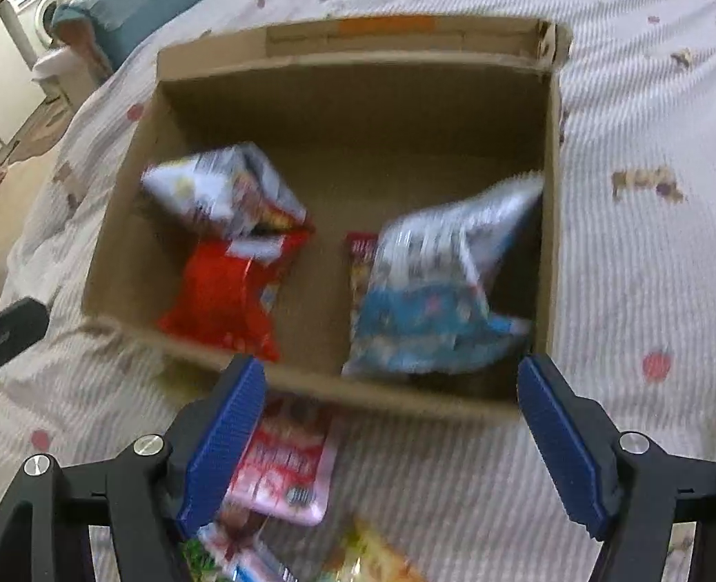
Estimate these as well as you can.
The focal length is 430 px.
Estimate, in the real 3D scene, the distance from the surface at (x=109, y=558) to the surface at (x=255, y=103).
Straight line: 13.9 inches.
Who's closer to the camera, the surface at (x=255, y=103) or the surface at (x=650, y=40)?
The surface at (x=255, y=103) is closer to the camera.
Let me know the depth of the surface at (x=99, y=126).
17.1 inches or so.
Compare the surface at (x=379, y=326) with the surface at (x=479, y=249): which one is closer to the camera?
The surface at (x=479, y=249) is nearer.
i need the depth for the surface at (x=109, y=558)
About 8.8 inches from the camera.
